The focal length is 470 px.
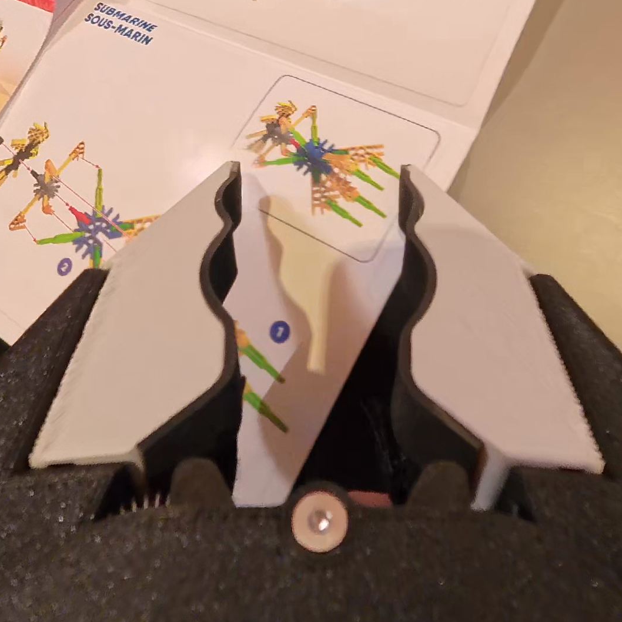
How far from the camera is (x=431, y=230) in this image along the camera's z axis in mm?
103

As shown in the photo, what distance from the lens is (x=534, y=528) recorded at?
0.056m

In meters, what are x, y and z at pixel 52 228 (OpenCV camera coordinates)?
(-0.103, -0.035, 0.188)

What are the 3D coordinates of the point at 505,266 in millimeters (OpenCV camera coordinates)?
(39, -10, 93)

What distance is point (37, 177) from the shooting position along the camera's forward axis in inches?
7.54

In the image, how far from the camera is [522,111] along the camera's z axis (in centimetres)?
14.0

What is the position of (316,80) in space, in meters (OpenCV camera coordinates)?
(0.002, -0.085, 0.160)

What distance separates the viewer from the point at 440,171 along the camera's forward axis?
14.9cm

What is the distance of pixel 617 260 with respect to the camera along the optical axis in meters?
0.137

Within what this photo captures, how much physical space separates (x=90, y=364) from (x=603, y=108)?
0.152 metres

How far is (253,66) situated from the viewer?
0.551 feet

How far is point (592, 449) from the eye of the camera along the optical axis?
67 mm

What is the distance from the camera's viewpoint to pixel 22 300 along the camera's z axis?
0.188 meters
